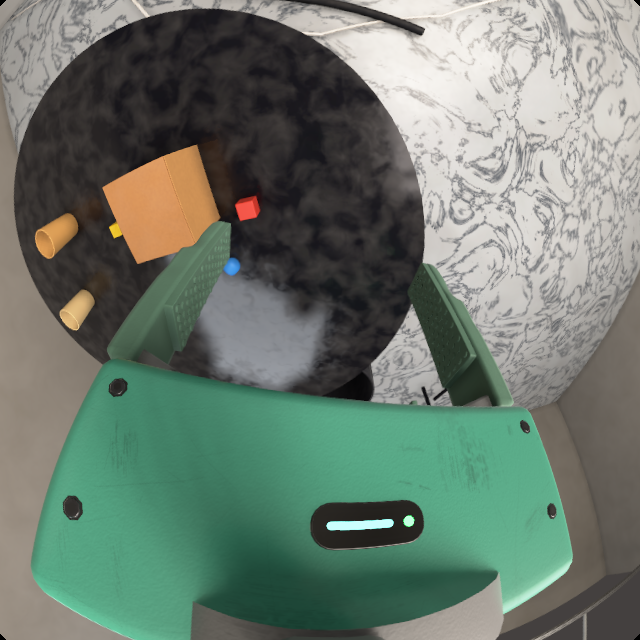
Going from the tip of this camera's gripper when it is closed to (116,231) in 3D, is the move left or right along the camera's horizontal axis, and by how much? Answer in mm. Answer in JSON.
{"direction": "left", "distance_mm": 402}

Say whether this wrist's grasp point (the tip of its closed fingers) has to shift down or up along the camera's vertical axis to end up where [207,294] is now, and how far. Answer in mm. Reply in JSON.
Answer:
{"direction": "down", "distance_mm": 22}

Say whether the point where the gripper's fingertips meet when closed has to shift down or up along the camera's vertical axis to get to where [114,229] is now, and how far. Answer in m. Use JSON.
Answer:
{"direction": "up", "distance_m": 0.144}

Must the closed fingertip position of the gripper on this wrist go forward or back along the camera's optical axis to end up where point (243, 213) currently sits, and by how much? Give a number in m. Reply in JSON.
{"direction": "forward", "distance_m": 0.258}

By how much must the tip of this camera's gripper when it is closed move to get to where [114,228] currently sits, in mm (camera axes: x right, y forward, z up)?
(-405, 258, 145)

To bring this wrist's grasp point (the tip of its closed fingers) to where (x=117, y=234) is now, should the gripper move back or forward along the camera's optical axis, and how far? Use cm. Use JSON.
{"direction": "forward", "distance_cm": 26.7}

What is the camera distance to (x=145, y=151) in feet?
1.09

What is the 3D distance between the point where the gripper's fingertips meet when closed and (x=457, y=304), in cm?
7.2

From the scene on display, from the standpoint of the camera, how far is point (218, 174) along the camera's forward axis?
0.38 meters

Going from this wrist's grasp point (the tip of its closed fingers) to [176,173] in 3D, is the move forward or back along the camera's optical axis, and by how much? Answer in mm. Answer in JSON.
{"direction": "forward", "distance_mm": 150}

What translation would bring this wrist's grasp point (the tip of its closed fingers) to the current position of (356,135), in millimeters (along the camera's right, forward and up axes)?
(52, 199, 247)

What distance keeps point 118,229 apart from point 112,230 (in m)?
0.02

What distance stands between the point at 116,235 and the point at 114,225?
0.02 metres

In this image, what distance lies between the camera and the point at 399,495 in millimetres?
38

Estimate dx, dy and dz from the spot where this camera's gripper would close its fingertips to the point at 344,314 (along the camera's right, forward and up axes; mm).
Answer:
(50, 444, -21)

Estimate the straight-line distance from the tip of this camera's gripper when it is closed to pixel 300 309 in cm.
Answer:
43.7

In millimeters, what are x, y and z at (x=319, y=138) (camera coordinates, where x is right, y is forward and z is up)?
(-1, 346, 275)

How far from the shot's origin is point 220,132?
1.086 ft

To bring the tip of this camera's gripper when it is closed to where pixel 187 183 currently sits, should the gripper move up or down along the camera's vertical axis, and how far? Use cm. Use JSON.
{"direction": "up", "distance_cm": 16.3}
